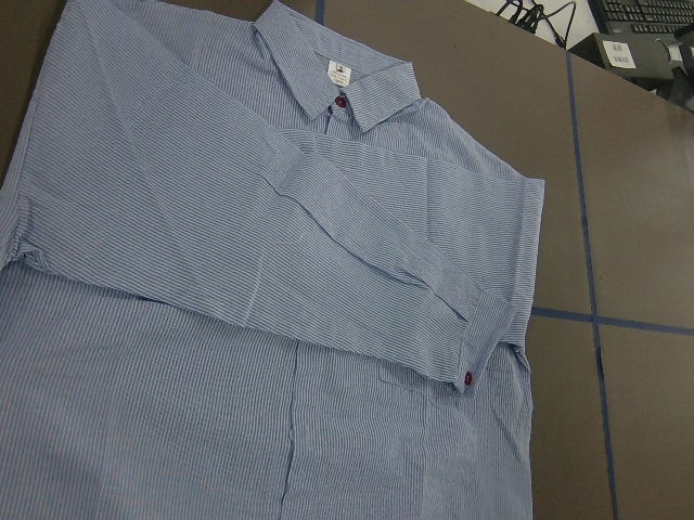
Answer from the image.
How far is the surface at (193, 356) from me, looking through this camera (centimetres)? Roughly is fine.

39 cm, roughly.

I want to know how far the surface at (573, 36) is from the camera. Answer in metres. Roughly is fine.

It's about 0.94 m away.

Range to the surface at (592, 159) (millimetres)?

The depth is 717 mm.

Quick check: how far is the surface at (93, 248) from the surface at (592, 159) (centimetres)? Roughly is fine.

Around 65 cm, point to point.

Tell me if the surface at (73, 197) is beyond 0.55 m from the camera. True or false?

false

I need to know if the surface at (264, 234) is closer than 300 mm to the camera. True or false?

false

